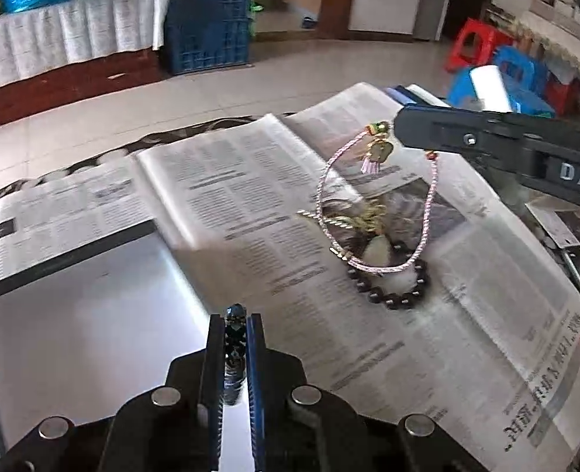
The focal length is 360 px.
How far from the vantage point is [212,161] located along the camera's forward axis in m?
0.402

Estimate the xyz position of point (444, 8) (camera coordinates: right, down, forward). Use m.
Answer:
(1.535, -2.079, 2.650)

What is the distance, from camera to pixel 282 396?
0.267 feet

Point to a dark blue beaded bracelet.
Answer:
[235, 348]

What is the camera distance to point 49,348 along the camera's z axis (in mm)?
219

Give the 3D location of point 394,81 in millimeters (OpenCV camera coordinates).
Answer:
(646, -903, 1946)

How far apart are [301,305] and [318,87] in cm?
159.7

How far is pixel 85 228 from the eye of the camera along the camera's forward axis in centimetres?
30.8

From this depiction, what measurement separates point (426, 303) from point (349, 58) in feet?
7.134

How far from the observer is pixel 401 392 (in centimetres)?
24.9

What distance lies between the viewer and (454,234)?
0.380 meters

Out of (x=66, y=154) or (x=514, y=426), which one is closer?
(x=514, y=426)

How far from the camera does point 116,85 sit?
1.373 metres

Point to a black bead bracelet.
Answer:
(392, 299)

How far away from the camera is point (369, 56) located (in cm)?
222.0

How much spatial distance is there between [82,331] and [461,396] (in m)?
0.306

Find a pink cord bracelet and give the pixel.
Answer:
(377, 207)

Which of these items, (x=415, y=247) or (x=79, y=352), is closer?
(x=79, y=352)

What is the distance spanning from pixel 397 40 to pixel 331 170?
287.4cm

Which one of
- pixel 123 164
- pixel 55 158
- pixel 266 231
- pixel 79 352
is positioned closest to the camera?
pixel 79 352
